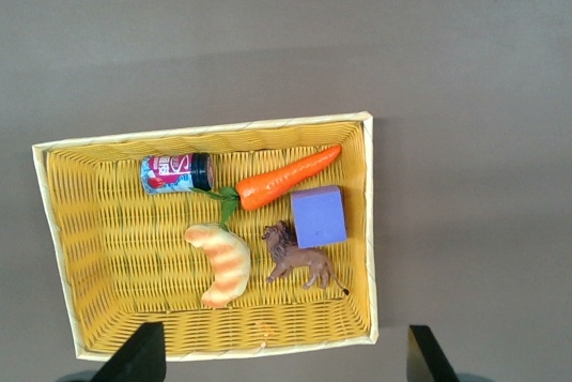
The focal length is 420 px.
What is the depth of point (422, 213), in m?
0.562
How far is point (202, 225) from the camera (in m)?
0.537
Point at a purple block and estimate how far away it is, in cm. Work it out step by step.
Pixel: (317, 208)
Opposite edges: (314, 189), (323, 245)
Size in pixels = sqrt((323 - 314)^2 + (245 - 189)^2) = 57 px
Physical size ≈ 6.8 cm
Depth = focal length * physical size / size in pixels = 420 * 6.8 / 57 = 50.1 cm
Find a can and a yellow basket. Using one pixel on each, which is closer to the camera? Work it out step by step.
Can: pixel (164, 173), depth ≈ 49.1 cm
Yellow basket: pixel (130, 272), depth ≈ 56.3 cm
Depths: 49.1 < 56.3
Answer: can
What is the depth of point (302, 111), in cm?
53.3
